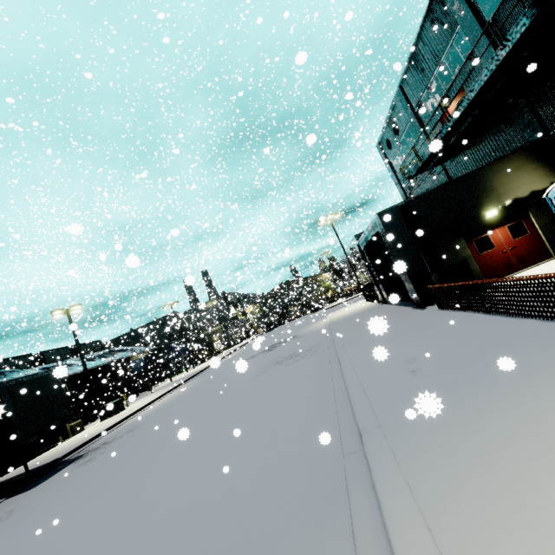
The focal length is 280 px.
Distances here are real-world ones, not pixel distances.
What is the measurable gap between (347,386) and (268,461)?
8.34 feet

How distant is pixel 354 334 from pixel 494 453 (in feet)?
35.1

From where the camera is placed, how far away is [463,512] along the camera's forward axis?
8.27 ft

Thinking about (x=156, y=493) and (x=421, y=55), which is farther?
(x=421, y=55)

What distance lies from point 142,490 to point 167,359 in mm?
45130

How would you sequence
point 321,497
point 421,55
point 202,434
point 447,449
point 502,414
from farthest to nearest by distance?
point 421,55, point 202,434, point 321,497, point 502,414, point 447,449

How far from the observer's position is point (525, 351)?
4.90 metres

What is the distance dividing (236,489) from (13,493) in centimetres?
1362

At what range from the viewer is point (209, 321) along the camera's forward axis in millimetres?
70500

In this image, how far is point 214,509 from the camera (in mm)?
4680

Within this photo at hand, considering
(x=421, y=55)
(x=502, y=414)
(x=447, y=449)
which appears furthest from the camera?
(x=421, y=55)

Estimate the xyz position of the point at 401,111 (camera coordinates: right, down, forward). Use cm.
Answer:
(1031, -1376, 2300)

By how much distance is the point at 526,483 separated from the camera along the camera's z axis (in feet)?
8.34

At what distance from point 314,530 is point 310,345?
14.4 meters

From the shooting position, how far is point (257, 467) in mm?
5426

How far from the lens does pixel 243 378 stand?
16172 mm

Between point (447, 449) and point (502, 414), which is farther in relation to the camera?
point (502, 414)

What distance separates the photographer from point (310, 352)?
15.4 meters

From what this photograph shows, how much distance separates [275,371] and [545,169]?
15680 mm

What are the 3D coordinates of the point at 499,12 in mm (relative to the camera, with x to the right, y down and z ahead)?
(9856, -11784, 12344)

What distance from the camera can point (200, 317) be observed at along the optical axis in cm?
6662

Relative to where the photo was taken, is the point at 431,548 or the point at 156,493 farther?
the point at 156,493

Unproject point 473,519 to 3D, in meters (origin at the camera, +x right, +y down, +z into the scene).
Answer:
(1.70, 2.11, 2.42)
